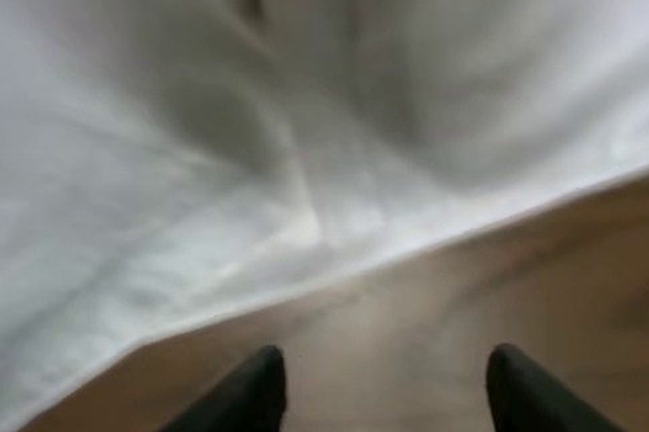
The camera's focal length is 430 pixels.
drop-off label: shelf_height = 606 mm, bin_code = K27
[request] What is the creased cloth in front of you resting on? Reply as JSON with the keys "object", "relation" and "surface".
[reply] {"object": "white cloth", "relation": "on", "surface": "brown surface"}
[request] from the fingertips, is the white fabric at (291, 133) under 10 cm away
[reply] yes
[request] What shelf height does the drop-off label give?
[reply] The label gives a shelf height of 606 mm.
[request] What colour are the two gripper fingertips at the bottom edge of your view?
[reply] They are black.
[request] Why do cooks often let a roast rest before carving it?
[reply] Resting lets the juices settle back through the meat, so less runs out when it is cut.
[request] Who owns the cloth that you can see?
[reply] I can't tell who owns the cloth from this photo.
